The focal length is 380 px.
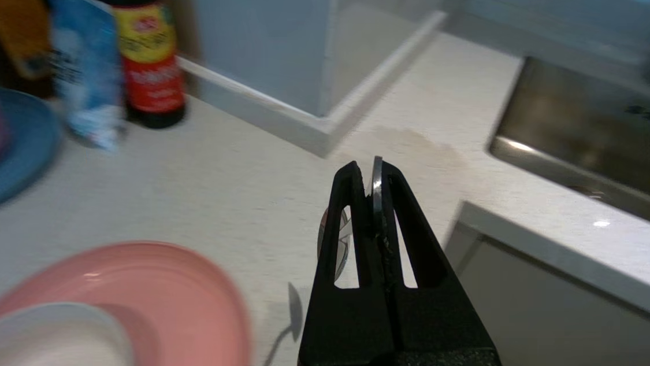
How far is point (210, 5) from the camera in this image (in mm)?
462

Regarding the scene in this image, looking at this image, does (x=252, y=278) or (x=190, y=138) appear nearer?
(x=252, y=278)

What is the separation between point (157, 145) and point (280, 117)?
0.156 metres

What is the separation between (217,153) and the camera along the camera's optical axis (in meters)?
0.475

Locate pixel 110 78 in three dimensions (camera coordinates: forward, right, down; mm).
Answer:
(429, -239, -116)

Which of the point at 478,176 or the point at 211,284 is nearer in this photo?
the point at 211,284

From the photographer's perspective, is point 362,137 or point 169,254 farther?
point 362,137

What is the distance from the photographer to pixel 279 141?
50.1cm

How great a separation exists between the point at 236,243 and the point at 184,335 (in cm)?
10.1

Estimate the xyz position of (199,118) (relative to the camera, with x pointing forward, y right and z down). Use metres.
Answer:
(0.521, -0.170, -0.087)

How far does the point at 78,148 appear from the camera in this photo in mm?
463

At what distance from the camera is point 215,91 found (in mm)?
525

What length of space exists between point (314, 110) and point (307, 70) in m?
0.049

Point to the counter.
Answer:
(215, 189)

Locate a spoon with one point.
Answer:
(377,189)

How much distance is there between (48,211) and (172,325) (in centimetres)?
19.8

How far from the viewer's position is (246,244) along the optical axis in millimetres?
384

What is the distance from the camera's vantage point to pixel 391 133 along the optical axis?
1.739 feet

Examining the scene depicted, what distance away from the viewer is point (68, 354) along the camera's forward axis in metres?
0.281
